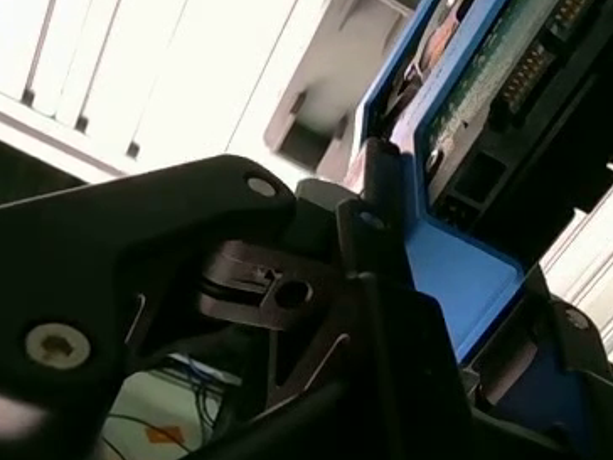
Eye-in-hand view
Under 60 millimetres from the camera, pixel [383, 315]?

no

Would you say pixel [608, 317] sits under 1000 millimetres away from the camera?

yes

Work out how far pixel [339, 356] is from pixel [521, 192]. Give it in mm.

55

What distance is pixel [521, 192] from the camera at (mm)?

127

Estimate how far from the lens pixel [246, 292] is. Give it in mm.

109

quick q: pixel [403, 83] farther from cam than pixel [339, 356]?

yes

